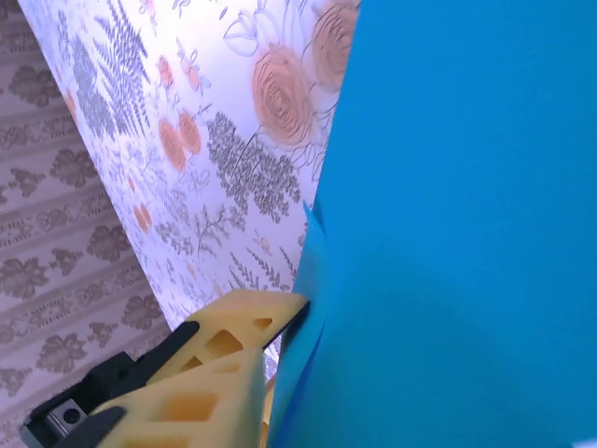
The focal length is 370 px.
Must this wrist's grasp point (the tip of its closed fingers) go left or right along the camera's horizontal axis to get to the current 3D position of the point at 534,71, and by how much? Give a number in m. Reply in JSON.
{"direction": "right", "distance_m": 0.044}

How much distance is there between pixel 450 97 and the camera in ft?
0.277

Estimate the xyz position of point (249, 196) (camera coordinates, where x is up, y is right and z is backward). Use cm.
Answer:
(1.6, -3.0, -21.0)

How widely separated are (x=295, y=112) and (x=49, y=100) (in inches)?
25.15

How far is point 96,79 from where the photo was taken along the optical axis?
360 millimetres

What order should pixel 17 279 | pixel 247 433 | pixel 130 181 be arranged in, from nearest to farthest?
pixel 247 433 → pixel 130 181 → pixel 17 279

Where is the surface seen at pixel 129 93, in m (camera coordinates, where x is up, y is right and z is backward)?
(0.108, -0.143, -0.300)

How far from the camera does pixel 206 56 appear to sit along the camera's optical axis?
0.608 feet

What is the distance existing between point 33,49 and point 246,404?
2.464 ft

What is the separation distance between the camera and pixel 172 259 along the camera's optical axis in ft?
1.344

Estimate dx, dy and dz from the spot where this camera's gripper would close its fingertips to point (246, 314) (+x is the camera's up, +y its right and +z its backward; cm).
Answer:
(0.5, -2.0, -3.2)

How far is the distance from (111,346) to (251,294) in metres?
0.618

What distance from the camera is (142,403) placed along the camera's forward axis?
0.063 metres

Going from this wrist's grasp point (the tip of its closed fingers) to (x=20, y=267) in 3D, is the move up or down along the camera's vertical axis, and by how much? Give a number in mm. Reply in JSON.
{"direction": "down", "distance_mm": 34}

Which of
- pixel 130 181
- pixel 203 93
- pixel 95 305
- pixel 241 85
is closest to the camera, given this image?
pixel 241 85

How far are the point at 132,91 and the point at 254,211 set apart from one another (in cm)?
16.7

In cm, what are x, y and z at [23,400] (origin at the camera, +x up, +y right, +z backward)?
(-27.8, -43.6, -56.6)

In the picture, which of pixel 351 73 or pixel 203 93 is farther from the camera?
pixel 203 93

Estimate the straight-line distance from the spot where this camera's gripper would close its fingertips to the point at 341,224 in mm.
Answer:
48

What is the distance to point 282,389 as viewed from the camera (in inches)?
4.67

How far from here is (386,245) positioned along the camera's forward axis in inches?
4.21

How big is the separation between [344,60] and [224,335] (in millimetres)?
103

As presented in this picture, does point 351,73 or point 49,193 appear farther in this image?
point 49,193

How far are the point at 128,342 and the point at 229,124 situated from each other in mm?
596

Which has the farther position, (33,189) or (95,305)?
(95,305)

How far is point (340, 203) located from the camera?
124 millimetres

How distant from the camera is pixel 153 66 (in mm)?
241
